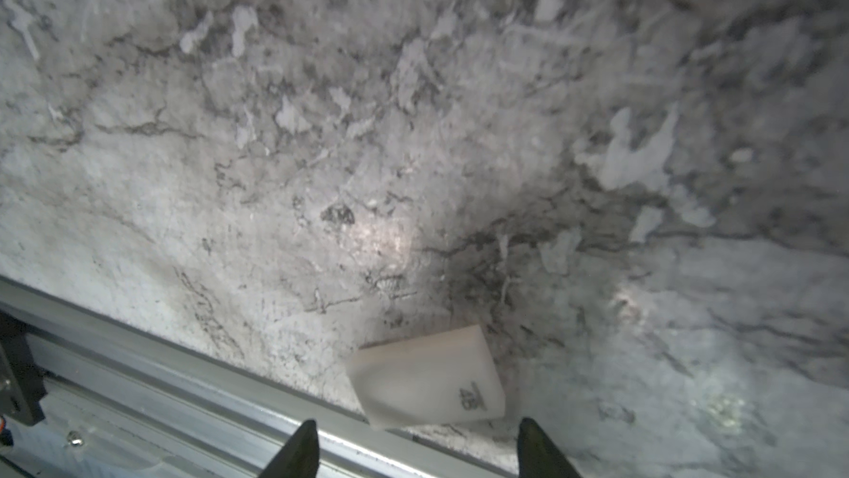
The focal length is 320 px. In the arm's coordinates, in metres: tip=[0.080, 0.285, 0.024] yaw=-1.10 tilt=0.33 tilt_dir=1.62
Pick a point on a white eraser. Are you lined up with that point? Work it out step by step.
White eraser: at (429, 379)
Where the gripper would land: (426, 428)
Error right in the picture ≈ 0.000 m
Error up in the picture ≈ 0.017 m
Picture right, in the arm's axes = (cos(yaw), sin(yaw)) = (cos(-1.10), sin(-1.10)) = (0.454, -0.891)
Picture up, in the arm's axes = (-sin(yaw), cos(yaw)) = (0.891, 0.454)
Move = error right × picture right + error up × picture up = 0.000 × (0.454, -0.891) + 0.017 × (0.891, 0.454) = (0.015, 0.008) m
Target = tip + move = (0.080, 0.285) + (0.015, 0.008) = (0.095, 0.293) m
Length of the move = √(0.015² + 0.008²) = 0.017 m
Lined up (within 0.02 m)? 0.017 < 0.02, so yes
